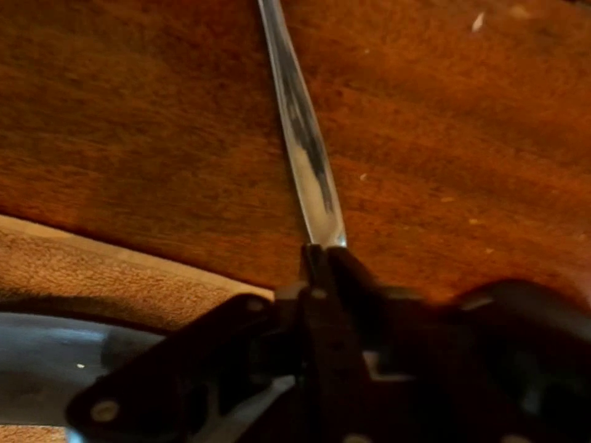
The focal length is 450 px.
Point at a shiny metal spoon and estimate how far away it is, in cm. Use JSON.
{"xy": [310, 167], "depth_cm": 19.1}
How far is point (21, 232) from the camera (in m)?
0.200
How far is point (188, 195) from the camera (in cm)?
20.1
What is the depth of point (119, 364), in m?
0.252
